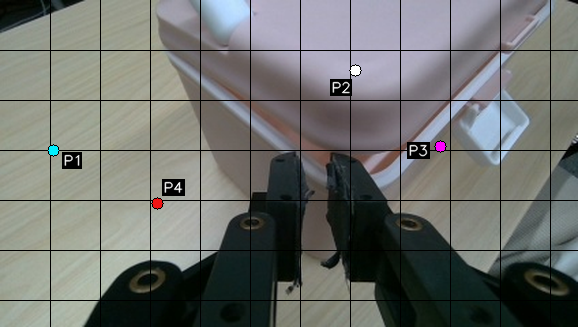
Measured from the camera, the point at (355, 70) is 10.8 centimeters away.
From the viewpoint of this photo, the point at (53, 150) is 28.8 centimeters away.
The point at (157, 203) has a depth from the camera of 25.6 centimeters.
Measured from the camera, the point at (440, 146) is 28.8 centimeters away.
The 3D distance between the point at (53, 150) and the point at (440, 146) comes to 37.9 centimeters.
